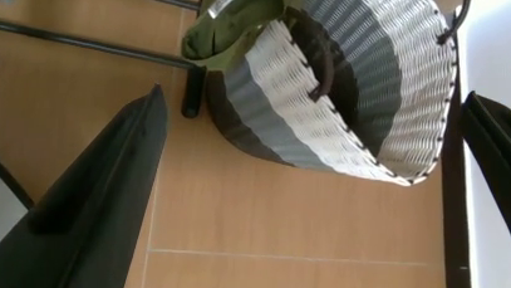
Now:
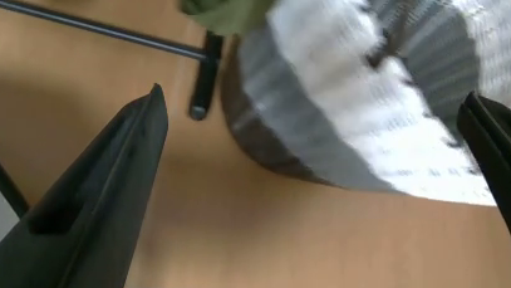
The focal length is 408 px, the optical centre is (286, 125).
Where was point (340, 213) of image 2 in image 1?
[304, 184]
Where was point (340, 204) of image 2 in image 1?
[304, 177]
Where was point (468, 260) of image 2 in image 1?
[405, 216]
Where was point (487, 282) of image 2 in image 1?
[419, 231]
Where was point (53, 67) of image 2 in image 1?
[73, 80]
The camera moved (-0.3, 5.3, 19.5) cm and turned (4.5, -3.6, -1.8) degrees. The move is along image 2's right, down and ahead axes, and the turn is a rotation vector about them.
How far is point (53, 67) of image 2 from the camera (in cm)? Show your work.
Match in image 1: (73, 80)
Lens distortion: small
With the camera's turn undone = (73, 80) rotated by (-4.5, 3.6, 1.8) degrees = (107, 107)
Disparity in x = 107 - 53 = 54 px
Pixels from centre = 107 - 286 = -179 px
Depth = (focal length * move right - pixels from centre * move ahead) / disparity = (408 * (-0.3) - (-179) * 19.5) / 54 = (-122.4 - (-3490.5)) / 54 = 3368.1 / 54 = 62.4 cm
